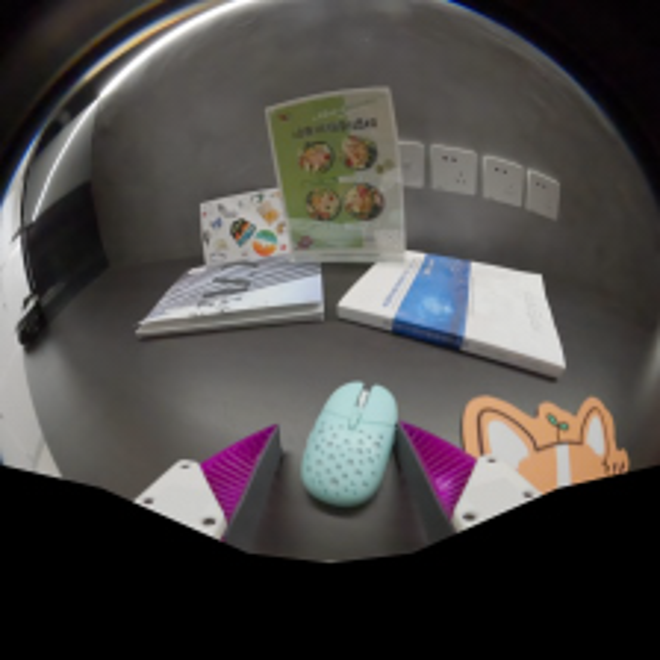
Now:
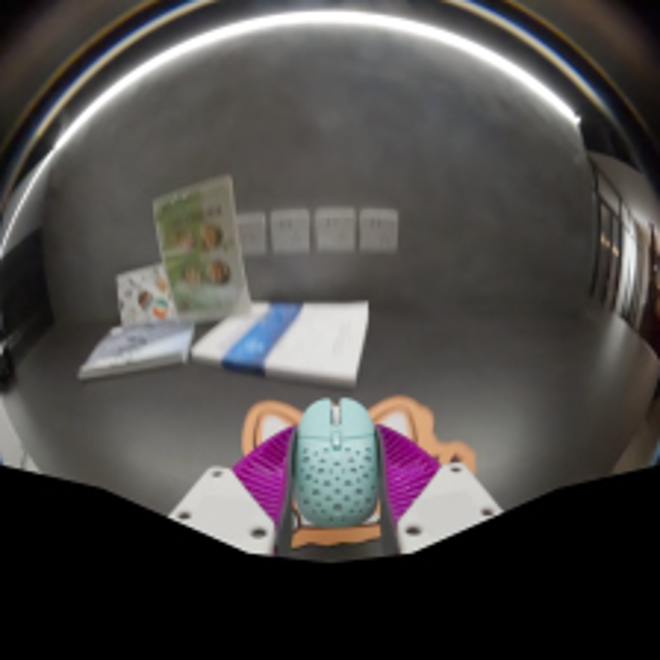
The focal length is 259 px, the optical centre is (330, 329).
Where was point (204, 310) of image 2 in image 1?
[335, 250]
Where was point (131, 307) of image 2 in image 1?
[219, 241]
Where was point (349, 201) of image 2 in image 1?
[516, 153]
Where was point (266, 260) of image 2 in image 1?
[422, 198]
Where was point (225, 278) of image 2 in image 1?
[376, 210]
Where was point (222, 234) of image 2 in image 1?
[376, 152]
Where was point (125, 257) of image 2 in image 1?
[213, 182]
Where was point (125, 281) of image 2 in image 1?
[212, 208]
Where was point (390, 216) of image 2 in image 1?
[553, 181]
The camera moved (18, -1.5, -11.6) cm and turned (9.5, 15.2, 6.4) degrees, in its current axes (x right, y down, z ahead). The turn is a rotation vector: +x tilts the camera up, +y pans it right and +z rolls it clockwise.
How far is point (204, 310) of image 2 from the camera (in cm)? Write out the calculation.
Match in image 1: (335, 250)
Lens distortion: too large to triangulate
Depth ≈ 56.6 cm
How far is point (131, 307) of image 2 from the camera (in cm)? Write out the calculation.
Match in image 1: (219, 241)
Lens distortion: too large to triangulate
Depth ≈ 56.0 cm
